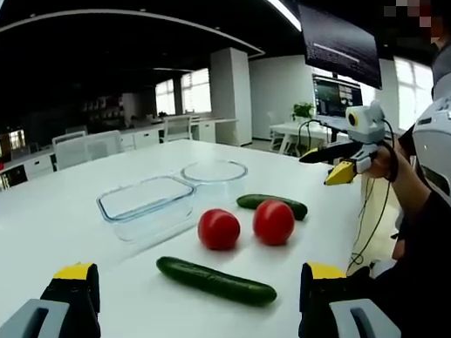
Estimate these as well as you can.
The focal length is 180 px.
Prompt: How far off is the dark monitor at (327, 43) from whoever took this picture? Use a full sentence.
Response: The photo places the dark monitor at (327, 43) at a depth of 0.52 m.

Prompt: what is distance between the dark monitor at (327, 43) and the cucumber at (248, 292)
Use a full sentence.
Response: Measured in 3D, the distance from the dark monitor at (327, 43) to the cucumber at (248, 292) is 0.97 m.

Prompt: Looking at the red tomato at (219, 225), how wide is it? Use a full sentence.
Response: The true width of the red tomato at (219, 225) is 0.06 m.

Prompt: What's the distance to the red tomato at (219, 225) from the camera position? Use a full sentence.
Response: Seen from the camera, the red tomato at (219, 225) lies at a depth of 0.27 m.

